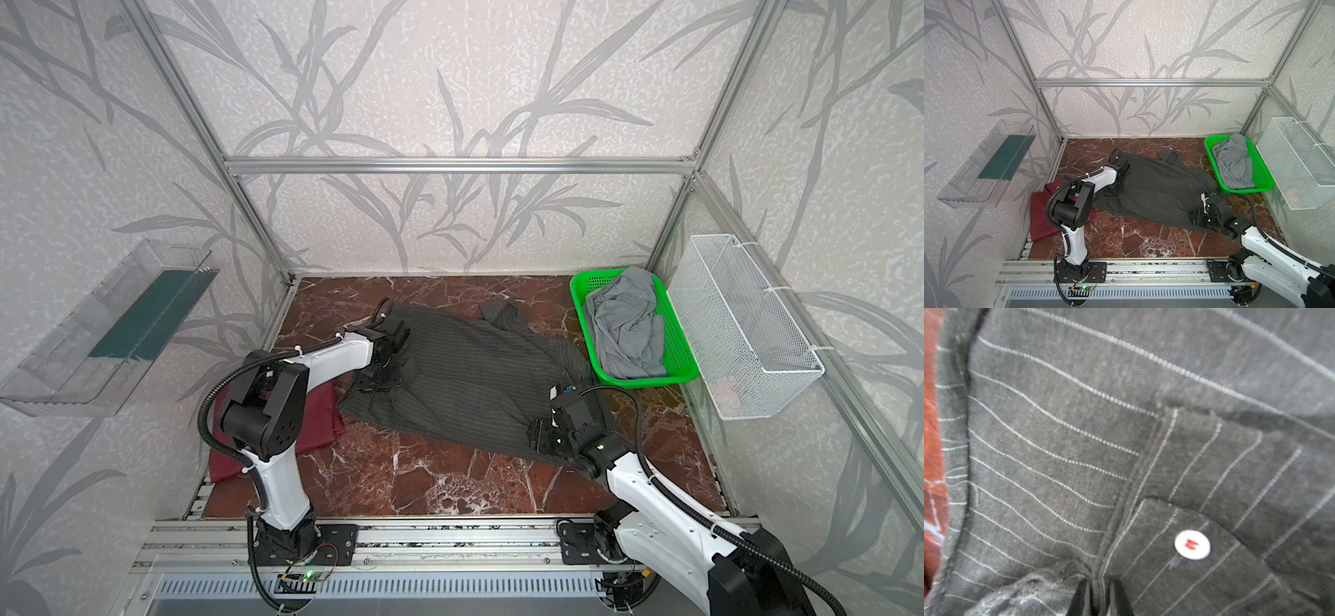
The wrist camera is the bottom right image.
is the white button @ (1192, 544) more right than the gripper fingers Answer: yes
